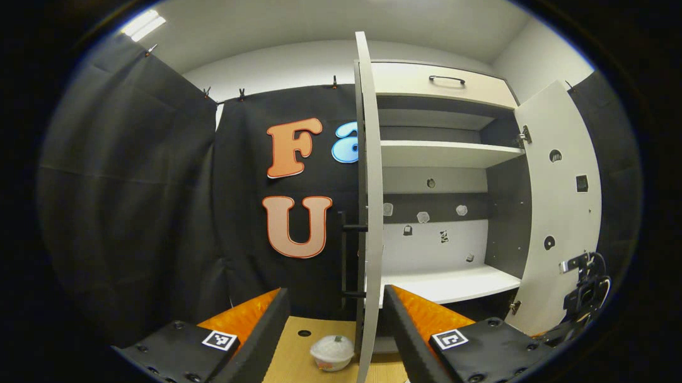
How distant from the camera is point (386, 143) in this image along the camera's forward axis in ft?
1.58

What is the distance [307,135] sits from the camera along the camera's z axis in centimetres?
87.5

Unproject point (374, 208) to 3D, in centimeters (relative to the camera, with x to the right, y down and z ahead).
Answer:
(3.2, 1.8, 19.0)

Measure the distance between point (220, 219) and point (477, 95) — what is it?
118.0 cm

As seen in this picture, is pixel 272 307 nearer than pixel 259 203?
Yes

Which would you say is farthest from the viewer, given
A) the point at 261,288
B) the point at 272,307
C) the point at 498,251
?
the point at 261,288

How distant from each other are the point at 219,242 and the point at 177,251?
9.72 inches

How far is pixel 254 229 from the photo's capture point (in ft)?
2.86

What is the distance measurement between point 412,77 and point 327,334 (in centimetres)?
102.6

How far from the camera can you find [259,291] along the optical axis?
2.705 feet

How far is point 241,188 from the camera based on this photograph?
2.880ft

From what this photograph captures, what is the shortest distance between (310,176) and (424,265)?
635mm

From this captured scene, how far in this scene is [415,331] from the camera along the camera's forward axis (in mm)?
73

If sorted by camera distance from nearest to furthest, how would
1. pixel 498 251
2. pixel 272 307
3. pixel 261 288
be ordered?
pixel 272 307 → pixel 498 251 → pixel 261 288

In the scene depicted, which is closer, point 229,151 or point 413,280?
point 413,280

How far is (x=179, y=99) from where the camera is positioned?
0.63 m

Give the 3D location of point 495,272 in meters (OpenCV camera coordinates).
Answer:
(0.580, 0.335, 0.527)

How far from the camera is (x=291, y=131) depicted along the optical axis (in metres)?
0.89

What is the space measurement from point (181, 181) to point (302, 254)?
0.66 meters

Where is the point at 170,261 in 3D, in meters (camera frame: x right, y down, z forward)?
(-0.657, 0.303, 0.522)

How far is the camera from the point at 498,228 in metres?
0.59

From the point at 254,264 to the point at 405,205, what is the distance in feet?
2.49

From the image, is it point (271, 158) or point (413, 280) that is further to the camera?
point (271, 158)
